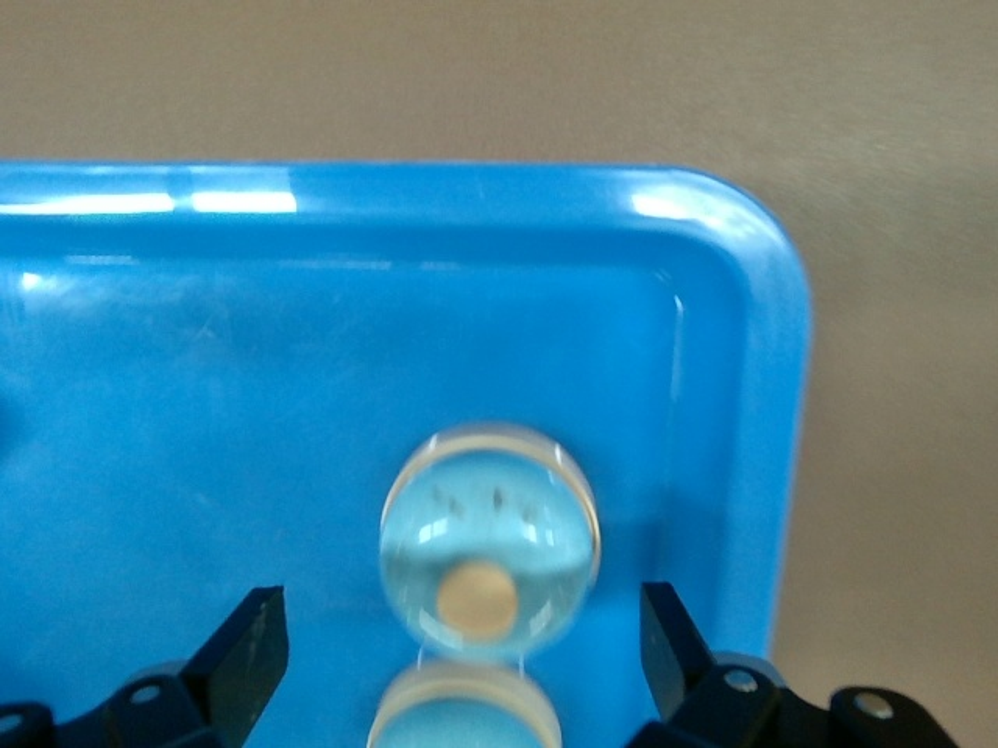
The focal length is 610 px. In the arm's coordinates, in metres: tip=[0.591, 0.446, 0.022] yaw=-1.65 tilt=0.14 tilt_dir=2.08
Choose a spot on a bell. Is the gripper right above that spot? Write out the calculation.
Bell: pixel (490, 538)
Spot straight below the gripper: (462, 595)
Offset right in the image ~ 0.010 m
Offset up in the image ~ 0.023 m
Image right, in the arm's axes = (cos(yaw), sin(yaw)) = (cos(-1.65), sin(-1.65)) = (-0.079, -0.997)
Image up, in the arm's axes = (-sin(yaw), cos(yaw)) = (0.997, -0.079)
Move = offset right * image right + offset up * image up = 0.010 * (-0.079, -0.997) + 0.023 * (0.997, -0.079) = (0.022, -0.012) m
Goal = tip + move = (0.591, 0.446) + (0.022, -0.012) = (0.613, 0.434) m
Distance to move = sqrt(0.022**2 + (-0.012)**2) = 0.025 m
Lined up (within 0.02 m)? 0.025 >= 0.02, so no
